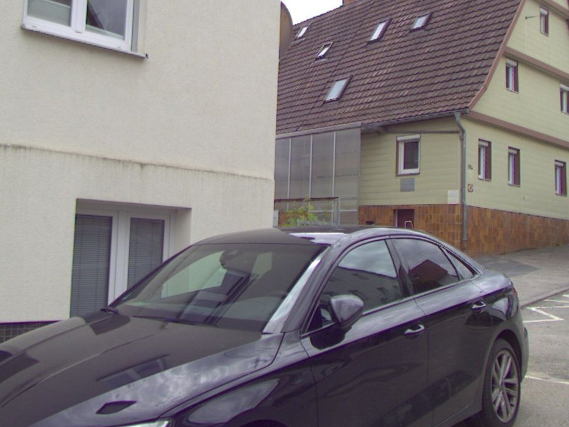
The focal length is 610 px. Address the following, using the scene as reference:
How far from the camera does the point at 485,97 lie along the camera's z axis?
1916cm

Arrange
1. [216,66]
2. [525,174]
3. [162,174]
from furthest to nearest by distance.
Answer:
[525,174] → [216,66] → [162,174]

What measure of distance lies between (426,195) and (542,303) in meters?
8.84

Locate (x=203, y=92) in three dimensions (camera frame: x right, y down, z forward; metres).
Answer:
(-0.85, -1.21, 6.27)

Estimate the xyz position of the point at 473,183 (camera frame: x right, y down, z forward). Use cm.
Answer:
(536, -86, 1875)

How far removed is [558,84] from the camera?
22667 millimetres

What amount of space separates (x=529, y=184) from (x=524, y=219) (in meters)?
1.16

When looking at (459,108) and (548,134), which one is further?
(548,134)

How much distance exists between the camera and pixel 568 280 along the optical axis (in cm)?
1331

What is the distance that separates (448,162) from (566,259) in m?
3.87

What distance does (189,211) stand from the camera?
20.2ft

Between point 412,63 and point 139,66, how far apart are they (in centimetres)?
1701

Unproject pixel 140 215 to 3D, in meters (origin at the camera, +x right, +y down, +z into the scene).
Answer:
(-1.46, 0.02, 6.07)

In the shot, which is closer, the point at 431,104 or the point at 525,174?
the point at 431,104

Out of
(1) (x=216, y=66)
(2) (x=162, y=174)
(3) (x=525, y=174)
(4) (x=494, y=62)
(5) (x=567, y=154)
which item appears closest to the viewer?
(2) (x=162, y=174)

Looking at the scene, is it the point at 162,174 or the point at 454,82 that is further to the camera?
the point at 454,82

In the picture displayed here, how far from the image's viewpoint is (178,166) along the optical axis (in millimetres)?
5983

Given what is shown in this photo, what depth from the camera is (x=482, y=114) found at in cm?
1899

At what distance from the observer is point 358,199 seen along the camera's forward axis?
19.3 m

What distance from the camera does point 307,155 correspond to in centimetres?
2081

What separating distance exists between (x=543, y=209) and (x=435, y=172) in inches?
196

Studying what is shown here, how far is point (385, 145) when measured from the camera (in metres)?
20.3

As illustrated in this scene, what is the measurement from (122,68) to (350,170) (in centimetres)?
1429
